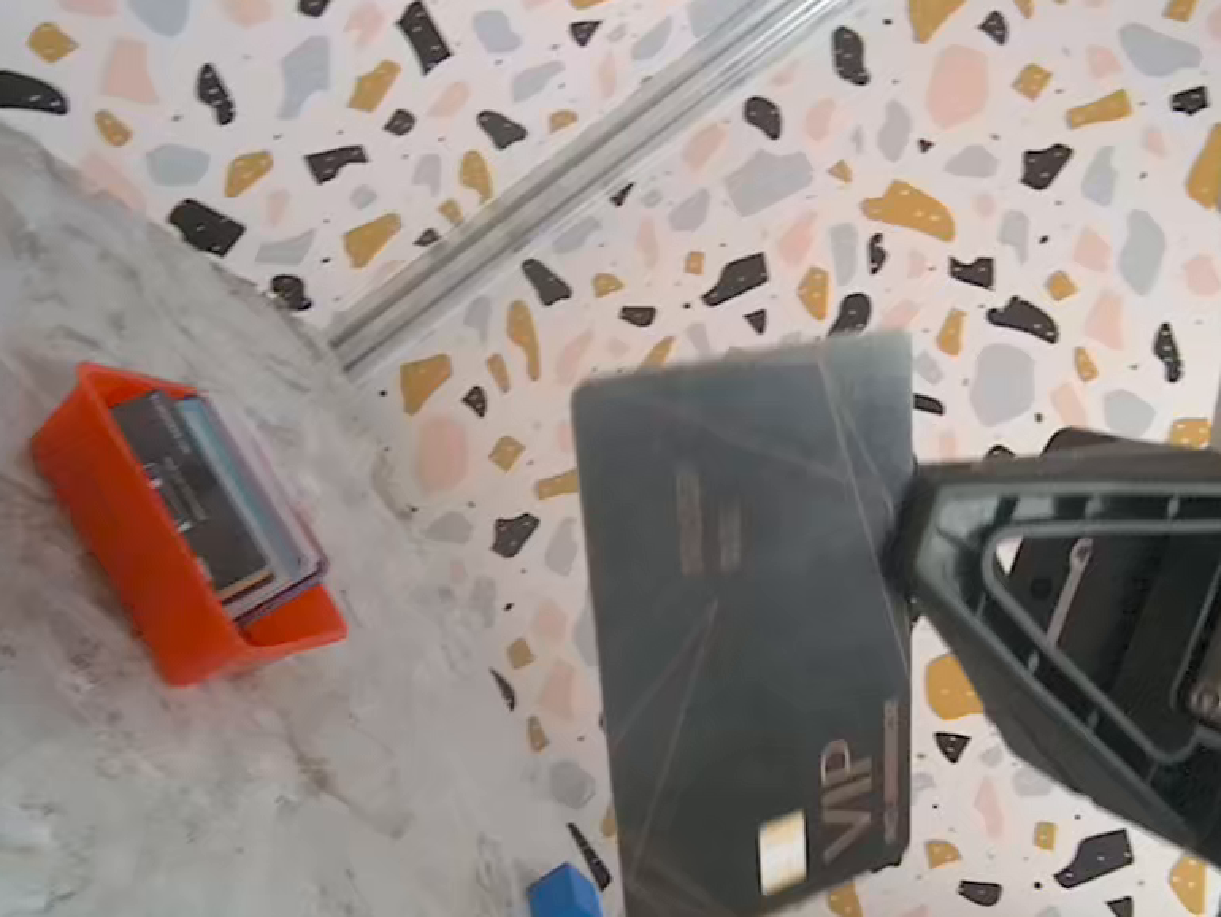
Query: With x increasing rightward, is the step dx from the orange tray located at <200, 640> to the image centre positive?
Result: Yes
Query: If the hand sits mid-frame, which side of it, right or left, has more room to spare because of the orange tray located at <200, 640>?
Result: Right
